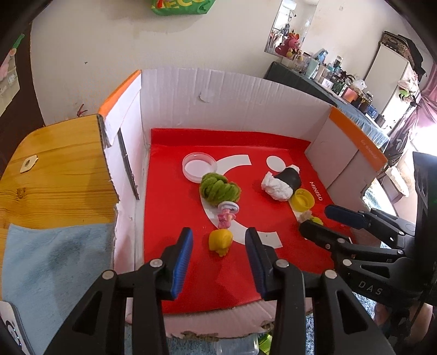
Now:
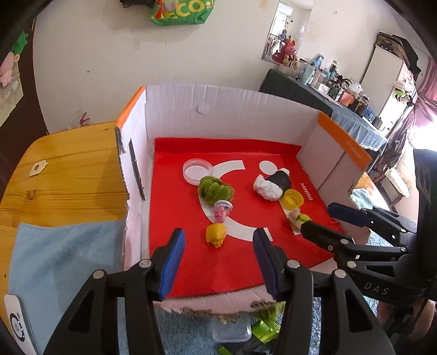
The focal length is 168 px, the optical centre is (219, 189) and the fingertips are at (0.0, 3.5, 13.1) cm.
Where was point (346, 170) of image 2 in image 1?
[359, 170]
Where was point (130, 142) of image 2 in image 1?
[119, 133]
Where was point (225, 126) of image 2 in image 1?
[230, 117]
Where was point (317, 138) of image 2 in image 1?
[328, 133]
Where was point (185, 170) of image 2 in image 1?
[185, 165]
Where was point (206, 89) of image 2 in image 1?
[210, 74]
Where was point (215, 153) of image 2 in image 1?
[218, 146]
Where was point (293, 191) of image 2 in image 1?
[303, 190]
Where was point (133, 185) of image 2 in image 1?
[124, 182]
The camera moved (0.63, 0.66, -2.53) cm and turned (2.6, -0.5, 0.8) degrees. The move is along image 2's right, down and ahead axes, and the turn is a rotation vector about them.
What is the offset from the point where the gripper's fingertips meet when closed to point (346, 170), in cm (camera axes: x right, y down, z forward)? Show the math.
Match in image 1: (359, 170)
Lens distortion: too large to triangulate
Depth by eye: about 19.5 cm
Right of the camera: about 18.9 cm
Down from the camera: about -2.9 cm
From the fingertips = (right, down, depth) - fingertips = (18.9, -2.9, 19.5) - (0.0, 3.5, 13.1) = (18.9, -6.4, 6.4) cm
Is that point where the fingertips would close? no
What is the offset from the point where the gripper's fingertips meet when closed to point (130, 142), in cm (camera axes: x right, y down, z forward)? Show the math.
Match in image 1: (119, 133)
Lens distortion: too large to triangulate
Depth by eye: about 13.1 cm
Right of the camera: about -7.9 cm
Down from the camera: about -4.2 cm
From the fingertips = (right, down, depth) - fingertips = (-7.9, -4.2, 13.1) - (0.0, 3.5, 13.1) = (-7.9, -7.7, 0.0) cm
Is that point where the fingertips would close? no
